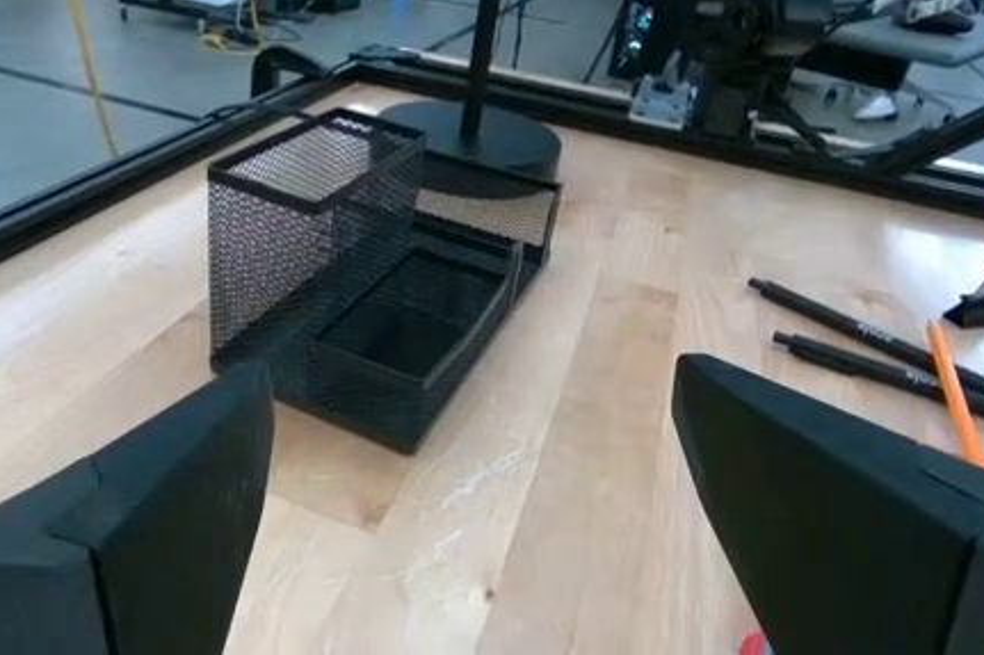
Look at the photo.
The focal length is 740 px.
The distance separating the orange pencil at pixel (966, 427) from the fingertips is 35.4 centimeters.
